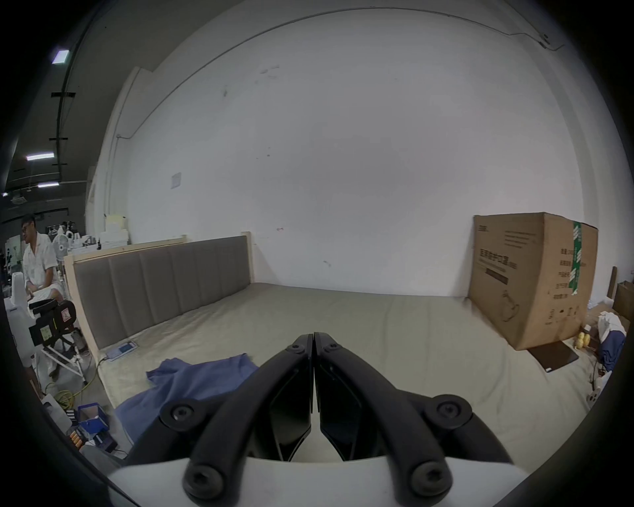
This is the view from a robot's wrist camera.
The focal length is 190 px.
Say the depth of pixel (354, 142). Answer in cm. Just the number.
101.6

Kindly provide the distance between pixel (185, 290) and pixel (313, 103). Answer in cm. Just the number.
143.4

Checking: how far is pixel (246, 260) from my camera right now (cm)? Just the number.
130.3

